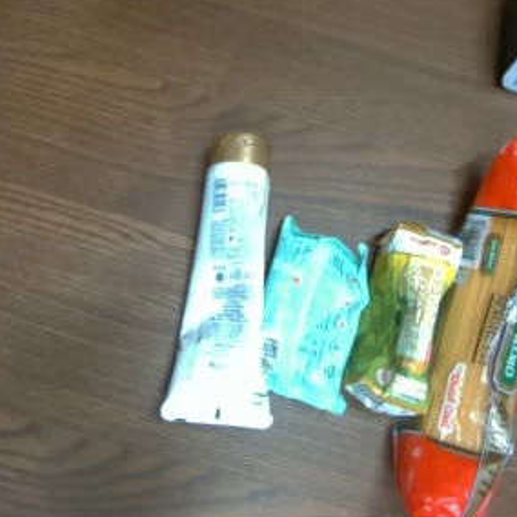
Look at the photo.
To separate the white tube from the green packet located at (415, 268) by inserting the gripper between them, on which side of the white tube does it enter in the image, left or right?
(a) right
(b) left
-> a
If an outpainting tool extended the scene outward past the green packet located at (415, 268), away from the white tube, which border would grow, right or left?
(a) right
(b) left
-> a
